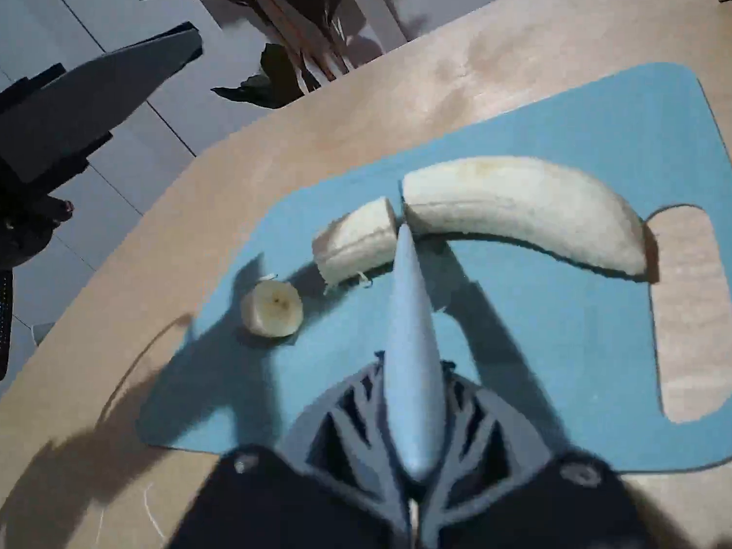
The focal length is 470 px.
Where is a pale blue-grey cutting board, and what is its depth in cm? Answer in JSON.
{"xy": [551, 332], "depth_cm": 14.4}
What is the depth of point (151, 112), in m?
2.160
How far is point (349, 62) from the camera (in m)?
1.537
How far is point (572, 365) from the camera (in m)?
0.132
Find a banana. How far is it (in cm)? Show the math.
Location: (538, 202)
Opposite edges: (521, 241), (536, 158)
Apparent size = sqrt((536 - 521)^2 + (241 - 158)^2) = 84 px
Actual size: about 2.9 cm
Distance = focal length * actual size / apparent size = 470 * 2.9 / 84 = 16.2 cm
